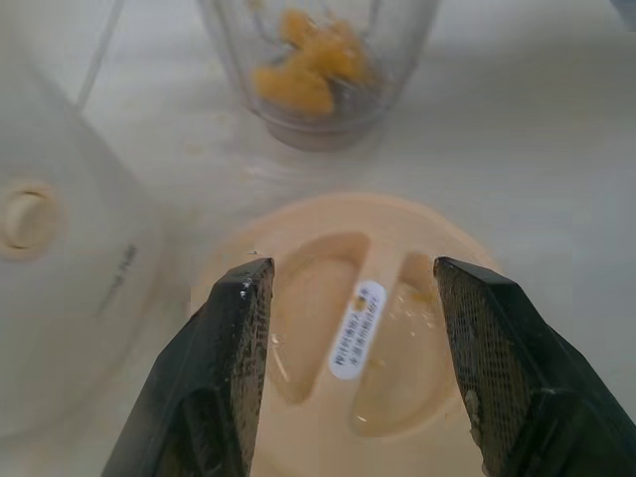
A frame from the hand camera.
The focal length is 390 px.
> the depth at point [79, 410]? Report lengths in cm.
14.4 centimetres.
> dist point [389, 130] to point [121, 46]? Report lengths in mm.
177 millimetres.
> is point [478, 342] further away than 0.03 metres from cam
Yes.
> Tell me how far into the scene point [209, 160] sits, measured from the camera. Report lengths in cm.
20.0 centimetres.
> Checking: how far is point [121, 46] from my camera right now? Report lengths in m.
0.245 metres.
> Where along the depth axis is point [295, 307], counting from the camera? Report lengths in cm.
14.6 centimetres.
